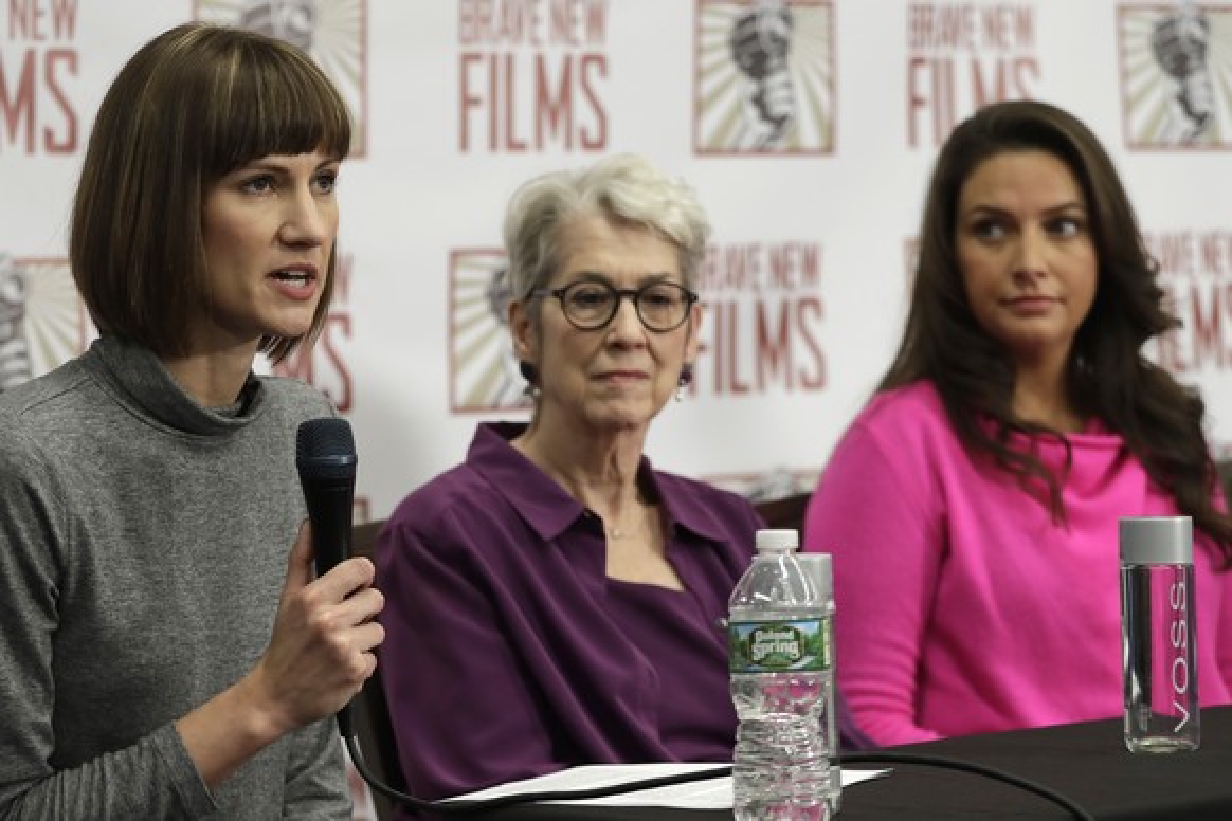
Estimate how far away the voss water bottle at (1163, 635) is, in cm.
401.1
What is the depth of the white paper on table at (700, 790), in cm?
386.5
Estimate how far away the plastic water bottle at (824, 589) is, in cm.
383.6
